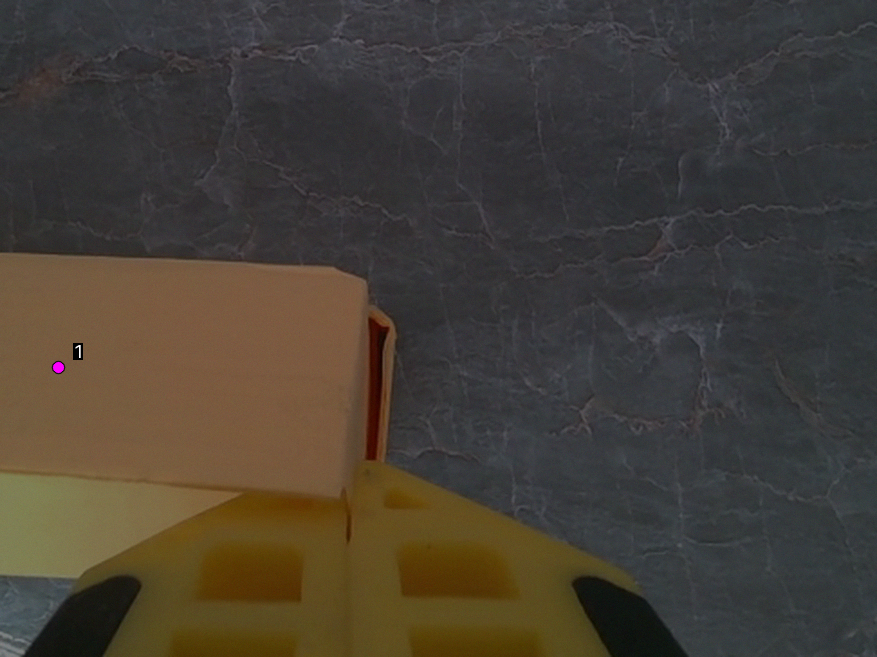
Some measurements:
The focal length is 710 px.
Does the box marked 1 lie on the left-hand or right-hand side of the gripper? Left
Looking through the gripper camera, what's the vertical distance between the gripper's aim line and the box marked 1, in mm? Up 16 millimeters
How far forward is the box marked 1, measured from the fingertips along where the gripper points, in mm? 7 millimeters
